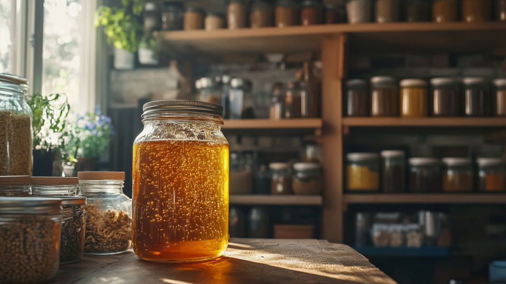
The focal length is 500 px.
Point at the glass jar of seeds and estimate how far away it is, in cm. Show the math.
Location: (105, 212)
Edge pixels: (100, 171), (111, 254)
Size in pixels = √((111 - 100)² + (254 - 171)²) = 84 px
Real size ≈ 10.4 cm
Distance = focal length × real size / size in pixels = 500 × 10.4 / 84 = 61.9 cm
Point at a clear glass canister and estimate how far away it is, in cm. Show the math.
Location: (181, 182)
Edge pixels: (178, 262), (183, 101)
Size in pixels = √((183 - 178)² + (262 - 101)²) = 161 px
Real size ≈ 18.2 cm
Distance = focal length × real size / size in pixels = 500 × 18.2 / 161 = 56.5 cm
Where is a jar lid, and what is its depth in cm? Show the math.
Location: (181, 107)
Edge pixels: (143, 107), (222, 108)
Size in pixels = √((222 - 143)² + (108 - 107)²) = 79 px
Real size ≈ 9.1 cm
Distance = focal length × real size / size in pixels = 500 × 9.1 / 79 = 57.6 cm
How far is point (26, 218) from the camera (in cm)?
47.4
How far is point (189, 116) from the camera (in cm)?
58.4
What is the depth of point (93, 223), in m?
0.616
